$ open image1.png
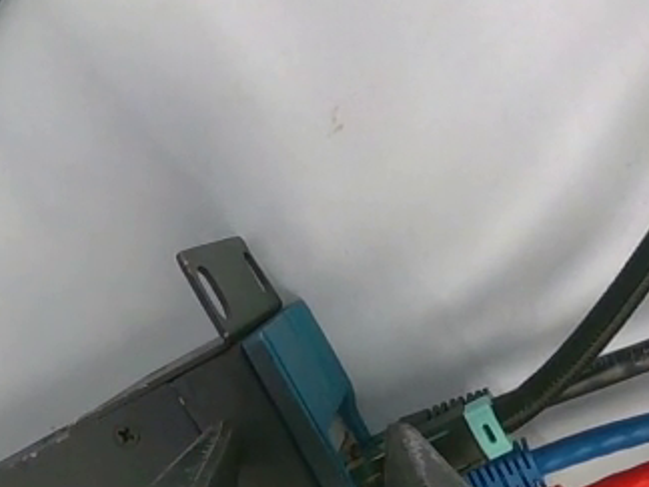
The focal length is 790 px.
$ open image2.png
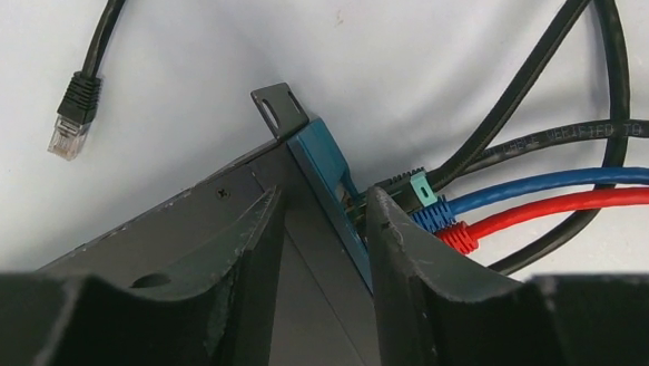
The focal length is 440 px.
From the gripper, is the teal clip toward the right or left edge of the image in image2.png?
Right

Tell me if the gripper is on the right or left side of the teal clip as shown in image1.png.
Left

